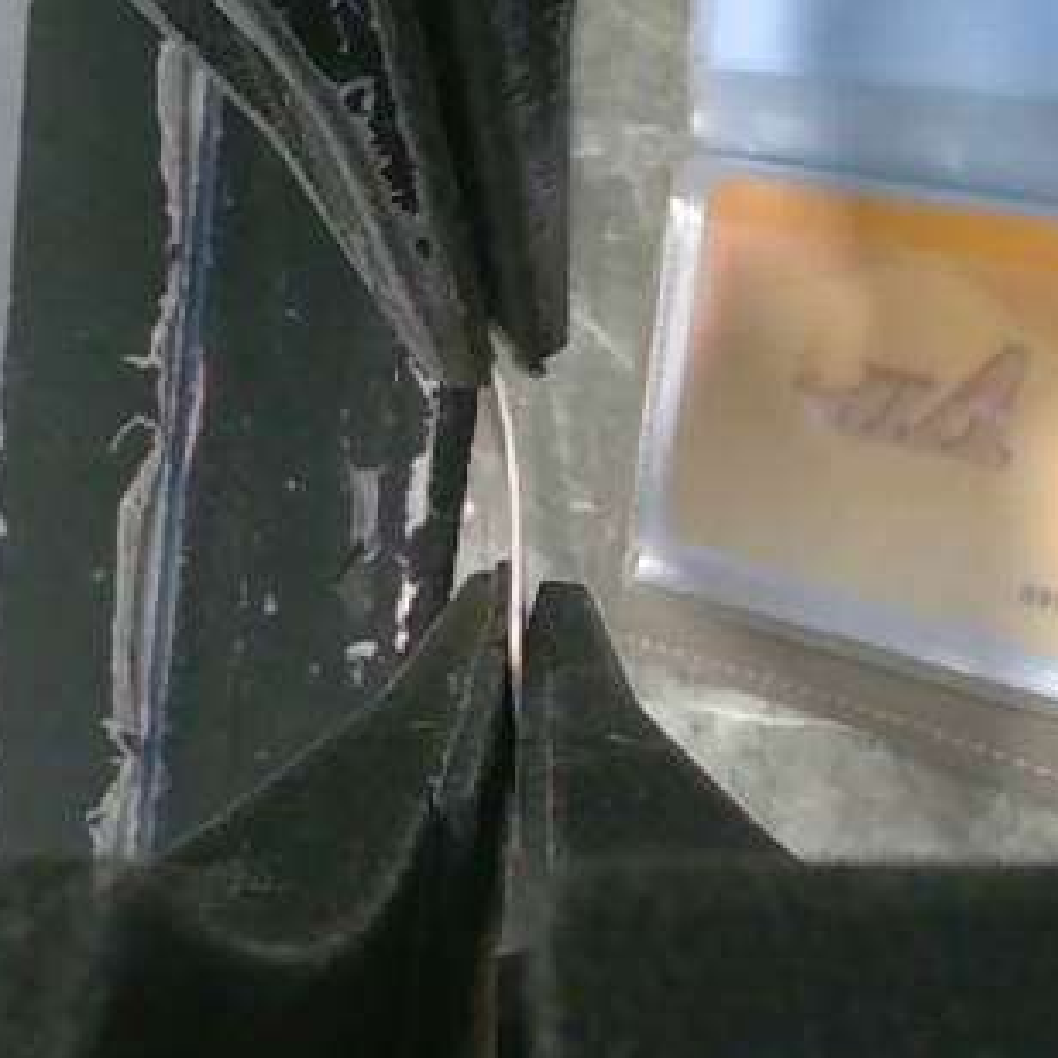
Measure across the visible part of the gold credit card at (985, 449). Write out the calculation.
Actual size ~ 5.6 cm
Edge pixels: (952, 634), (1028, 215)
Apparent size = sqrt((1028 - 952)**2 + (634 - 215)**2) = 426 px
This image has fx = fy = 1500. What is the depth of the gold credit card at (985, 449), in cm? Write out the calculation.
Depth = focal length * actual size / apparent size = 1500 * 5.6 / 426 = 19.7 cm
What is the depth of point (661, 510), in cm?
22.2
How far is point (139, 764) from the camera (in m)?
0.305
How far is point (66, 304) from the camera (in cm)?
30.6
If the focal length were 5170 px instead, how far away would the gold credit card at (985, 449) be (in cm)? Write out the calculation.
Depth = focal length * actual size / apparent size = 5170 * 5.6 / 426 = 68.0 cm
